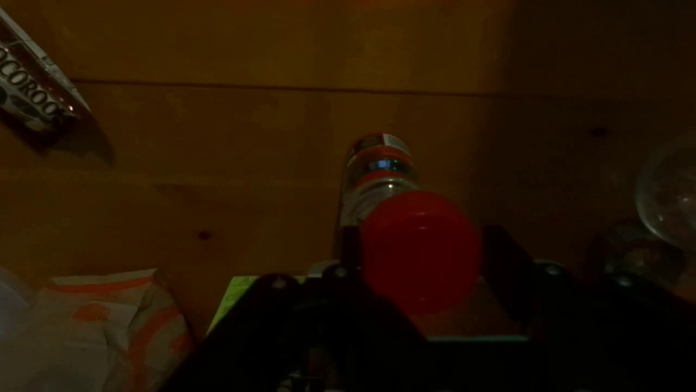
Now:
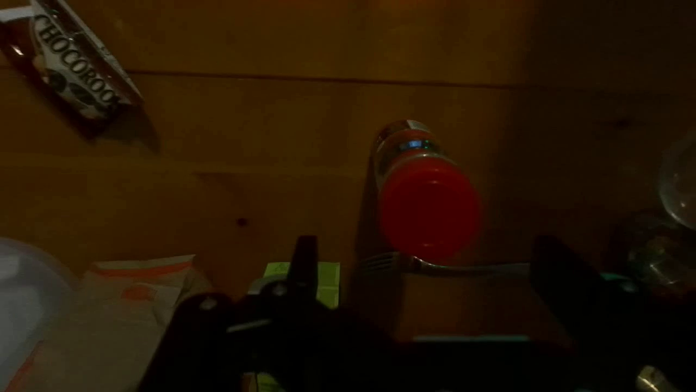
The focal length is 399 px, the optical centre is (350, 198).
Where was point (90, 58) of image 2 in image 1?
[30, 69]
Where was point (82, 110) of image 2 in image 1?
[28, 122]
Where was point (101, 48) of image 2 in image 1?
[42, 57]
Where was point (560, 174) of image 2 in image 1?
[536, 185]
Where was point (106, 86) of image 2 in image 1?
[49, 98]
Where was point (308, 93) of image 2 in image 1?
[269, 102]
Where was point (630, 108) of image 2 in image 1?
[607, 117]
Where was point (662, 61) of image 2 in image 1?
[640, 68]
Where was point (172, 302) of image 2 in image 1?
[130, 323]
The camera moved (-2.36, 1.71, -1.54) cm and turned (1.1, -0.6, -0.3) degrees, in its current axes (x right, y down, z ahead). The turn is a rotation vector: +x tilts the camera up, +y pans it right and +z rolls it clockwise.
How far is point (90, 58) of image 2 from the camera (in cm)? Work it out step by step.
Match in image 1: (30, 69)
Lens distortion: small
With the camera's turn undone = (30, 69) rotated by (-1.1, 0.6, 0.3) degrees = (39, 77)
Parallax in x = 39 − 90 = -51 px
Pixels from centre = 39 − 350 = -311 px
Depth = (focal length × move right − pixels from centre × move ahead) / parallax = (399 × (-2.36) − (-311) × (-1.54)) / (-51) = (-941.64 − 478.94) / (-51) = -1420.58 / (-51) = 27.9 cm
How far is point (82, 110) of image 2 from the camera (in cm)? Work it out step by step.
Match in image 1: (28, 122)
Lens distortion: small
With the camera's turn undone = (28, 122) rotated by (-1.1, 0.6, 0.3) degrees = (36, 129)
Parallax in x = 36 − 82 = -46 px
Pixels from centre = 36 − 350 = -314 px
Depth = (focal length × move right − pixels from centre × move ahead) / parallax = (399 × (-2.36) − (-314) × (-1.54)) / (-46) = (-941.64 − 483.56) / (-46) = -1425.2 / (-46) = 31.0 cm
